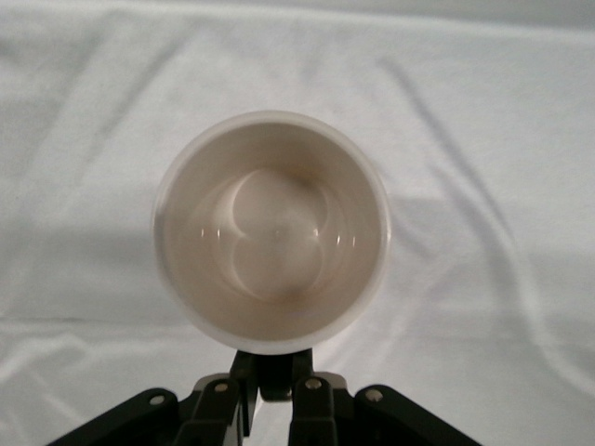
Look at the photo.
Question: How far does the camera sit from the mug near (270, 233)? In cm, please.
Answer: 19.6 centimetres.

Question: I'd like to know how much farther the point at (444, 309) is than the point at (236, 402) from where the camera is. In cm, please.
Answer: 22.7 centimetres.

Question: Between the mug near (270, 233) and the point at (236, 402), what's the distance? In cm, please.
Answer: 10.0 centimetres.

Question: Checking: how far is the point at (187, 187) from the point at (464, 369)? In cm, please.
Answer: 31.5 centimetres.

Question: What depth would a depth sensor at the camera report for the point at (464, 369)? In cm, please.
Answer: 33.8 centimetres.

